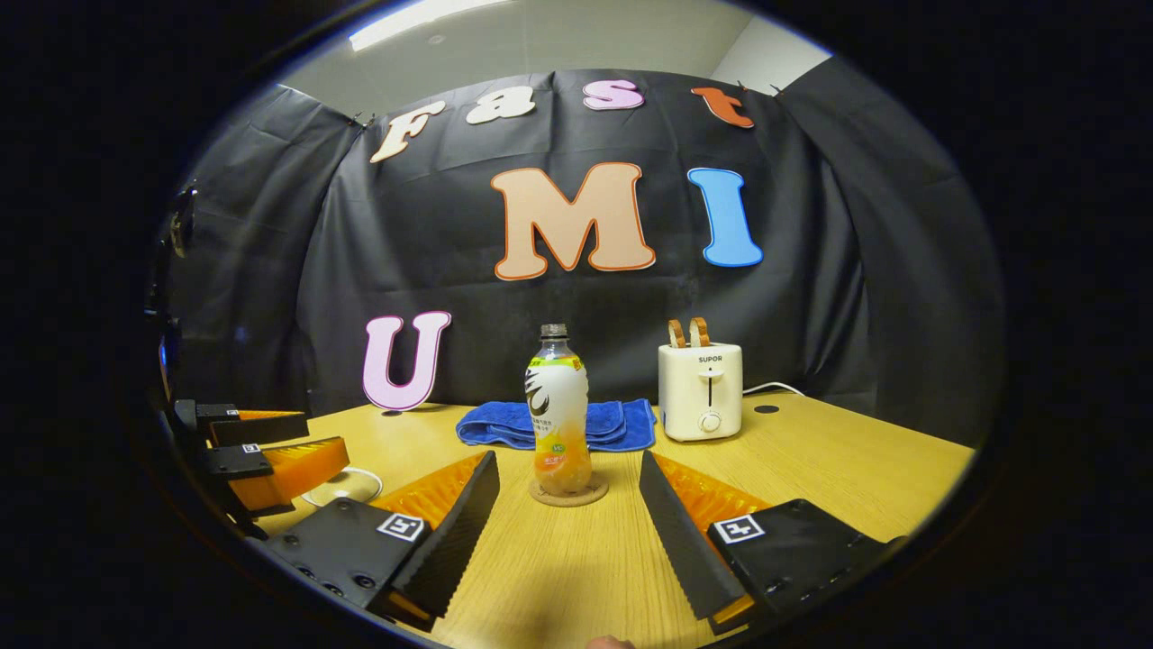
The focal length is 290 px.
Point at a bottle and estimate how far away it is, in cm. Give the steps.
Pixel: (554, 375)
Endpoints: (530, 410), (586, 408)
Span in the image = sqrt((586 - 530)^2 + (410 - 408)^2) = 56 px
Physical span: about 5.6 cm
Distance = focal length * physical span / span in the image = 290 * 5.6 / 56 = 29.0 cm
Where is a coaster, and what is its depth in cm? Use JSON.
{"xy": [590, 494], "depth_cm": 28.2}
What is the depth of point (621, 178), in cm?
61.6
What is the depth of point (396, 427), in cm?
50.6
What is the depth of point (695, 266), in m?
0.612
